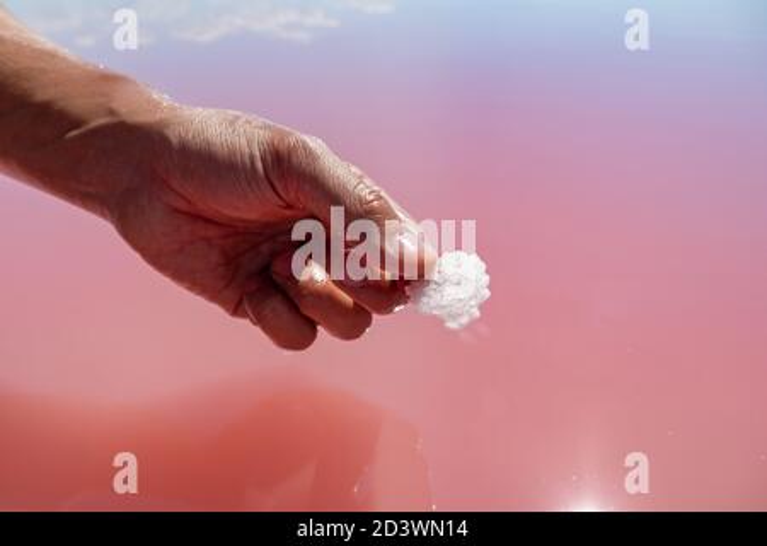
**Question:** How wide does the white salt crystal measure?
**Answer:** 2.9 cm

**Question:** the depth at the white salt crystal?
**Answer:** 48.7 cm

